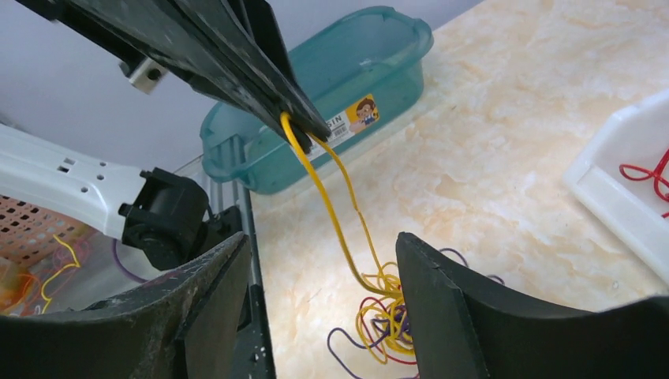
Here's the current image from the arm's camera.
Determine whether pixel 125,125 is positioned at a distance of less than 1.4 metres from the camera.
Yes.
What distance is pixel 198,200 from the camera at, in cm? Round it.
Roughly 38 centimetres.
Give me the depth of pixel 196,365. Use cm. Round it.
9 centimetres or so.
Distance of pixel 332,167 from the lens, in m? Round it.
Estimated at 0.48 metres.
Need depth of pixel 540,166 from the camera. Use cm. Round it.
Pixel 540,166 sits about 34 centimetres away.
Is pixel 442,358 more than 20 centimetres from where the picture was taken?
No.
